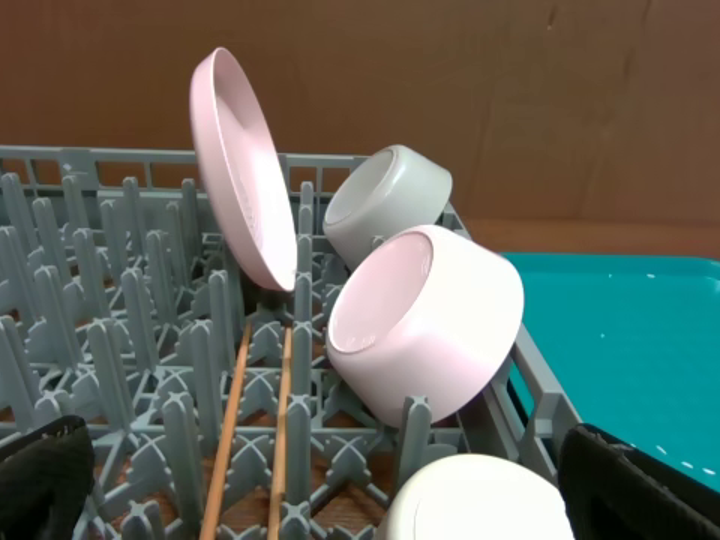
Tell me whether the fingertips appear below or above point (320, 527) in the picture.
Above.
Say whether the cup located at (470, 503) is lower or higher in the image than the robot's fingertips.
Lower.
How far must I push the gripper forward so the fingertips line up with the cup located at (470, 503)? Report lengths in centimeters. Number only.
3.9
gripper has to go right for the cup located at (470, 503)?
Yes.
